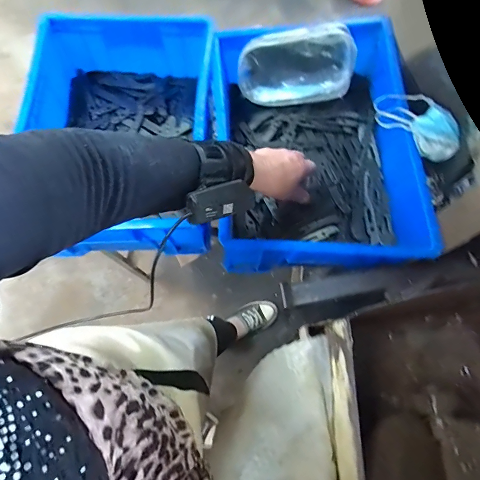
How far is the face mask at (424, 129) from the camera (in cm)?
51.5
